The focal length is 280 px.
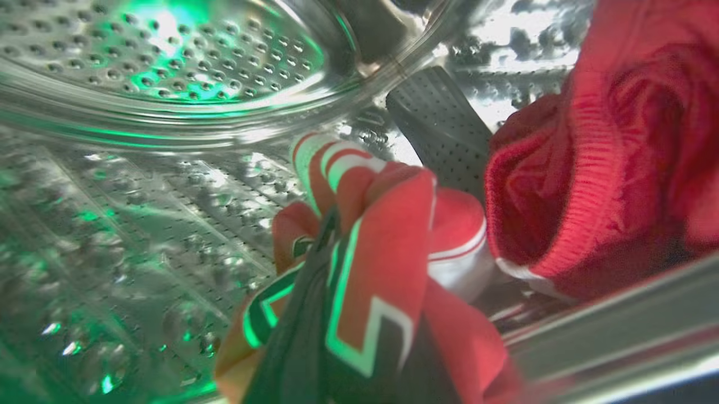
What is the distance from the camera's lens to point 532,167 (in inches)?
6.09

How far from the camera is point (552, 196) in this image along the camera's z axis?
14.3 centimetres

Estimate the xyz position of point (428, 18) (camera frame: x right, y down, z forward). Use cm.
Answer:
(7.4, -18.4, 28.7)

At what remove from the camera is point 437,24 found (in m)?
0.29

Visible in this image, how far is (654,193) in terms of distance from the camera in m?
0.11

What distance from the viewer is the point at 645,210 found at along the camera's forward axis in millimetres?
112

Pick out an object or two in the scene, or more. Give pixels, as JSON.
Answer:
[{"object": "jersey", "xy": [388, 253]}]

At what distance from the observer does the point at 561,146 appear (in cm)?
14.1

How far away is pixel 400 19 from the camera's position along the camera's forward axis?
28.5cm

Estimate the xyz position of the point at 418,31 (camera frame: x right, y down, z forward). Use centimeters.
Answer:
(6.5, -17.6, 29.6)

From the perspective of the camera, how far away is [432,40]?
0.30m
